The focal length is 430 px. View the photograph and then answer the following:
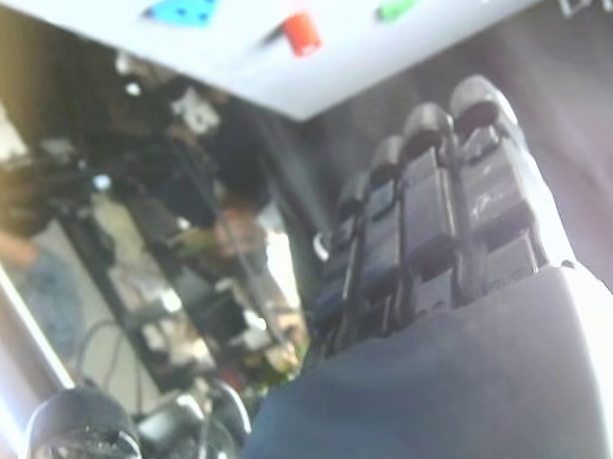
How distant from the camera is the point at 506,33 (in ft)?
2.68

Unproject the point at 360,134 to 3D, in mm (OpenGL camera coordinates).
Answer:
(121, 209, -963)

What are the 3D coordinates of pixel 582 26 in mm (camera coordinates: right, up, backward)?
(511, 380, -768)

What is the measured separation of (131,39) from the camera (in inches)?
14.05

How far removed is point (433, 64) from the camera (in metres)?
0.87

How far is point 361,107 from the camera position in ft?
3.09

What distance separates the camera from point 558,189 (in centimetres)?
84.5

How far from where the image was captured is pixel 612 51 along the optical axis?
2.475ft

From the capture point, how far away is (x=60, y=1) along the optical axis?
28.2 cm

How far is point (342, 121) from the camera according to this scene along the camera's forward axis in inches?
38.09

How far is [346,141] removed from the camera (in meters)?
0.98
